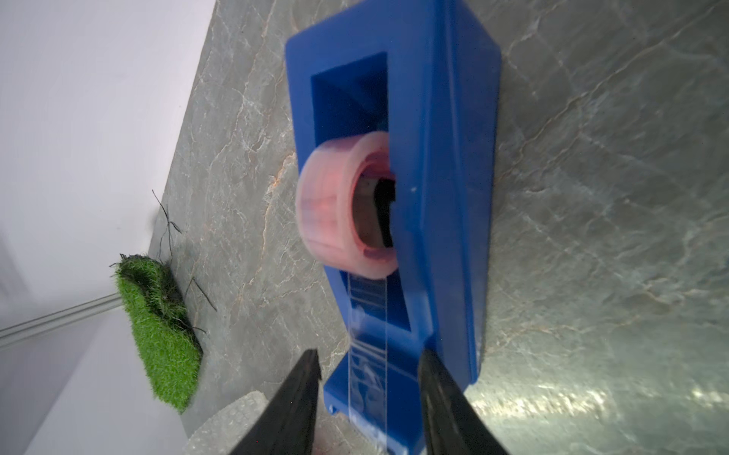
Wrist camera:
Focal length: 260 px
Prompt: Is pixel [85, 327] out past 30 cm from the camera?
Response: yep

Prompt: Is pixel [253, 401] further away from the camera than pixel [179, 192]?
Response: nope

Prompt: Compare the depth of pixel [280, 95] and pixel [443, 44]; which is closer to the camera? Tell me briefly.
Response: Going with pixel [443, 44].

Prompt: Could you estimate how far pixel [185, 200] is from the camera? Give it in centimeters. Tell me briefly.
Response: It's roughly 34.6 cm from the lens.

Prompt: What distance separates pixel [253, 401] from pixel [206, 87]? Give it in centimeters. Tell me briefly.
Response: I get 33.6 cm.

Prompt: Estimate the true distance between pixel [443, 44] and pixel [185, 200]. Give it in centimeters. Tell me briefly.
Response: My estimate is 38.7 cm.

